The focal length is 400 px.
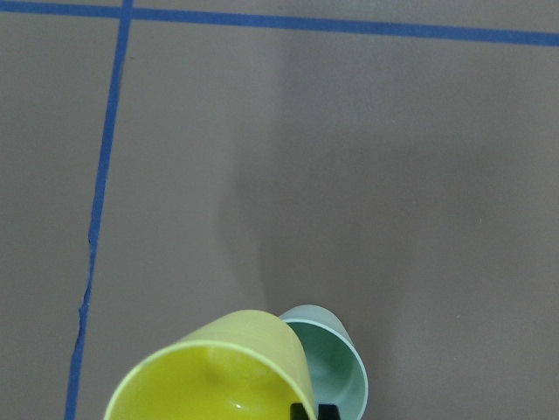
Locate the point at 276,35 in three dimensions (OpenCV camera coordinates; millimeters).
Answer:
(-3, -136, 316)

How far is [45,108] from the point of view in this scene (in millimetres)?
348

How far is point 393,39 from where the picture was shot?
11.90 inches

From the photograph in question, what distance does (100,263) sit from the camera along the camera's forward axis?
1.115 ft

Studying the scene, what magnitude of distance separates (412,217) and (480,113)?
8.9 centimetres

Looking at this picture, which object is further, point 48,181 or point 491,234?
point 48,181

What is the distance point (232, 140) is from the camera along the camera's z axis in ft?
1.055

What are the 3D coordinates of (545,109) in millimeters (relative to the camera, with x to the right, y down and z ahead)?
(189, -70, 285)

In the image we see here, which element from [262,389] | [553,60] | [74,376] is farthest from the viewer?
[74,376]

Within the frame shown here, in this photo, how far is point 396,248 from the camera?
30.1cm

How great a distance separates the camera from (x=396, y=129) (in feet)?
0.990

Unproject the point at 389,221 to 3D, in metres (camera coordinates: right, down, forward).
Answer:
(0.082, 0.010, 0.302)

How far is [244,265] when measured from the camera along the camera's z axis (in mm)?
320

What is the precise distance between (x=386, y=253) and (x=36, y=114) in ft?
1.042

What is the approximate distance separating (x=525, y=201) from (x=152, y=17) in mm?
323

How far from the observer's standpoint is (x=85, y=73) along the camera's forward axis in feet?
1.124

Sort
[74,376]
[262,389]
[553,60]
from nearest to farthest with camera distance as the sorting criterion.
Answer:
[262,389]
[553,60]
[74,376]

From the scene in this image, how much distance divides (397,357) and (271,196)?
154mm

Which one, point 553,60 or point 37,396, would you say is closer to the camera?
point 553,60

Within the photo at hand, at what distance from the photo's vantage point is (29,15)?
0.351 meters

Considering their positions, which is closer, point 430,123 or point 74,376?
point 430,123

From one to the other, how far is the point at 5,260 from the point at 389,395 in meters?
0.341

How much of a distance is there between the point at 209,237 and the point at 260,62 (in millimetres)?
145
